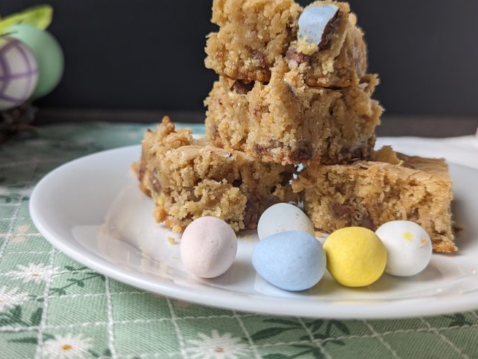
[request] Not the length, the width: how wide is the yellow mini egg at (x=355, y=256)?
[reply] 0.8 in
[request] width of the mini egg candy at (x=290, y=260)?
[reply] 0.7 in
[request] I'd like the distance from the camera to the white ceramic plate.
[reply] 9.6 in
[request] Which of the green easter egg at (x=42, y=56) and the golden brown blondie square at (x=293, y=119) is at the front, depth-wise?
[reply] the golden brown blondie square
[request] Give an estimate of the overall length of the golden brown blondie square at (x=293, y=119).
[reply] 2.5 in
